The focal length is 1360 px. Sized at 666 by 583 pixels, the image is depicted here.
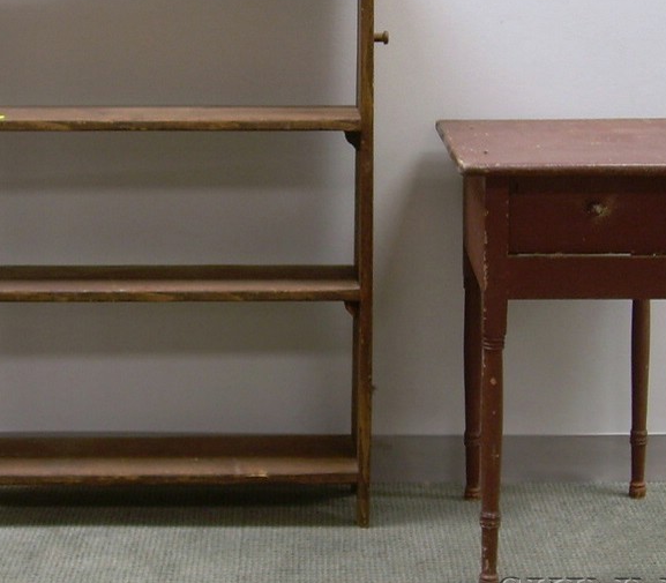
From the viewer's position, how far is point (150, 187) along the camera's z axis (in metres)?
3.13

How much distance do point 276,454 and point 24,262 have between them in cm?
74

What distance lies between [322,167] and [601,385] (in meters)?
0.84

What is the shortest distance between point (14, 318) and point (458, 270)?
1047 mm

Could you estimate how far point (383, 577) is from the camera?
2.76 metres

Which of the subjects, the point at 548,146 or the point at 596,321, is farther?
the point at 596,321

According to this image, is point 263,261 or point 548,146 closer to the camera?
point 548,146

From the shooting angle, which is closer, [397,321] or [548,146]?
[548,146]

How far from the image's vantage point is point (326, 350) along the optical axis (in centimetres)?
322

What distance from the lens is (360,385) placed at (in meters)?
2.92

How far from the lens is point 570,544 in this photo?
2.91m

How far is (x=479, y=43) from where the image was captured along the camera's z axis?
121 inches

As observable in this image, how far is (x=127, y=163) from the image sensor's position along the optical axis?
3.12 metres

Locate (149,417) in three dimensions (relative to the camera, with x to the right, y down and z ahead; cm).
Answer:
(-44, 30, 325)

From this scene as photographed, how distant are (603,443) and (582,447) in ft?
0.16

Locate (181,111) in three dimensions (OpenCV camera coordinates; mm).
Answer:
(-318, -378, 2851)

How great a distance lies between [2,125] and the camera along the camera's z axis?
2.76 metres

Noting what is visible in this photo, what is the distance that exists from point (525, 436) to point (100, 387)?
3.33 ft

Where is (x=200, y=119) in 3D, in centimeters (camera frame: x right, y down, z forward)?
(-27, -35, 275)

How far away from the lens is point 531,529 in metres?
2.98

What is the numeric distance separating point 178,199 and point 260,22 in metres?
0.45
